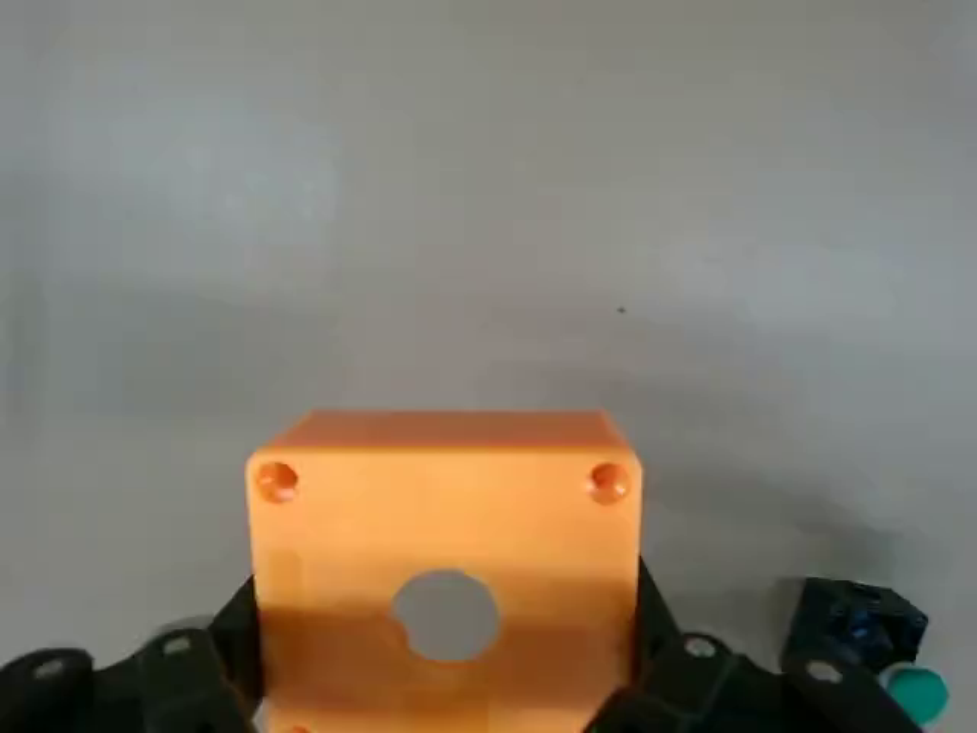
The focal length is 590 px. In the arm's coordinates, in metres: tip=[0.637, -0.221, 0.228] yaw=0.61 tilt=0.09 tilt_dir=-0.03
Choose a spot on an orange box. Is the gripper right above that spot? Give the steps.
Orange box: pixel (364, 500)
Going straight down, the gripper lands at: (459, 567)
Offset right in the image: about -0.018 m
Offset up in the image: about 0.033 m
Image right, in the arm's axes = (cos(yaw), sin(yaw)) = (cos(0.61), sin(0.61)) = (0.820, 0.573)
Image up, in the arm's axes = (-sin(yaw), cos(yaw)) = (-0.573, 0.820)
Move = offset right * image right + offset up * image up = -0.018 * (0.820, 0.573) + 0.033 * (-0.573, 0.820) = (-0.034, 0.017) m
Target = tip + move = (0.637, -0.221) + (-0.034, 0.017) = (0.603, -0.204) m
Length of the move = sqrt((-0.034)^2 + 0.017^2) = 0.038 m
Lined up (within 0.02 m)? 0.038 >= 0.02, so no
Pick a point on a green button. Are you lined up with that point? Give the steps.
Green button: pixel (918, 687)
Going straight down, the gripper lands at: (459, 567)
Offset right in the image: about 0.274 m
Offset up in the image: about -0.174 m
Image right, in the arm's axes = (cos(yaw), sin(yaw)) = (cos(0.61), sin(0.61)) = (0.820, 0.573)
Image up, in the arm's axes = (-sin(yaw), cos(yaw)) = (-0.573, 0.820)
Move = offset right * image right + offset up * image up = 0.274 * (0.820, 0.573) + (-0.174) * (-0.573, 0.820) = (0.324, 0.014) m
Target = tip + move = (0.637, -0.221) + (0.324, 0.014) = (0.961, -0.207) m
Length of the move = sqrt(0.324^2 + 0.014^2) = 0.324 m
Lined up (within 0.02 m)? 0.324 >= 0.02, so no
